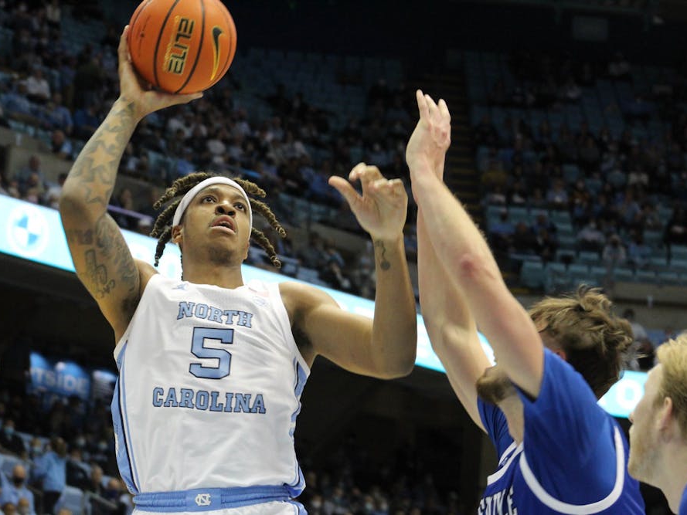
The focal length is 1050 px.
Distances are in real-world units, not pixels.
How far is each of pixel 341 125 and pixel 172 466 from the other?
15826 mm

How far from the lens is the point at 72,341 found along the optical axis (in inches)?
515

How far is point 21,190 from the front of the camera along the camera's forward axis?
31.8 ft

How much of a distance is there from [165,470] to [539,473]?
1118mm

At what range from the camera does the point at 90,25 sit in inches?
650

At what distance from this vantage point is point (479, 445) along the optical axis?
14.5 metres

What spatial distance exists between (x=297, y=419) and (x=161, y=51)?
11.7 metres

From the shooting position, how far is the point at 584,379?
2.60 m

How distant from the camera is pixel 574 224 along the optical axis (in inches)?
638

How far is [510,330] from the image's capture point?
218cm

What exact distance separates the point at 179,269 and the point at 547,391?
7801 millimetres

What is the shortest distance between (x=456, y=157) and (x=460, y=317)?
15792mm

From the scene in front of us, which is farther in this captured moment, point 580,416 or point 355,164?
point 355,164

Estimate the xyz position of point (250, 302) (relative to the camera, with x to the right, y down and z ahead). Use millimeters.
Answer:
(-289, 140, 3261)

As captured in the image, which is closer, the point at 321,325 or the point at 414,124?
the point at 321,325

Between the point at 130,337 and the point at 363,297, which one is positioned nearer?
the point at 130,337

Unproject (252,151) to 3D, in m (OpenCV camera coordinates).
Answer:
(-1.29, -1.49, 14.79)

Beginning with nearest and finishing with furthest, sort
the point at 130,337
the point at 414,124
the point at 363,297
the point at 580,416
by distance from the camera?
1. the point at 580,416
2. the point at 130,337
3. the point at 363,297
4. the point at 414,124

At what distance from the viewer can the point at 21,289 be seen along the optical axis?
1169 cm

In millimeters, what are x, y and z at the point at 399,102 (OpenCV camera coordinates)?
(1028, -2830, 19096)

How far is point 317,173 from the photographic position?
15483 millimetres

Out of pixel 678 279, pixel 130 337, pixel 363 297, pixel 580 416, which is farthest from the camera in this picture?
pixel 678 279

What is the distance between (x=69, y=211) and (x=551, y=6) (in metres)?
19.0
